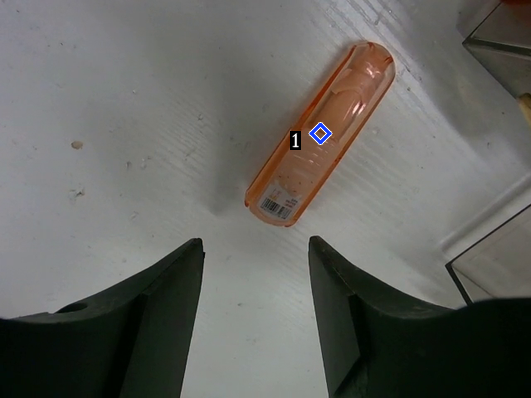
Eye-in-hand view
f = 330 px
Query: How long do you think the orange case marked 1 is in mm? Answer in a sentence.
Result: It's about 85 millimetres long.
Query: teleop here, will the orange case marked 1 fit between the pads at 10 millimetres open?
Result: No
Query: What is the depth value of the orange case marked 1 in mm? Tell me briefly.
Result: Close to 131 millimetres.
